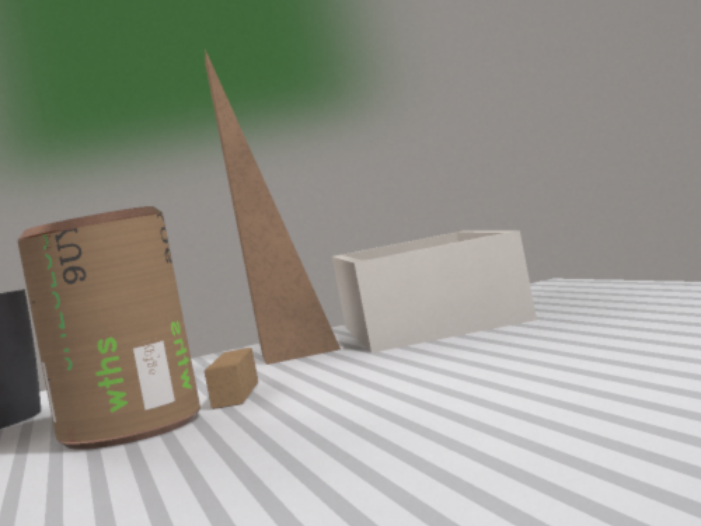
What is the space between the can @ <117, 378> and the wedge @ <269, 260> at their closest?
about 4.7 in
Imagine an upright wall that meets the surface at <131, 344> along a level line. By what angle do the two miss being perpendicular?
about 90 degrees
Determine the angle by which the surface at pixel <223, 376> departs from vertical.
about 0 degrees
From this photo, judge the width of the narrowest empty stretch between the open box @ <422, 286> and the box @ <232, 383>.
about 3.0 in
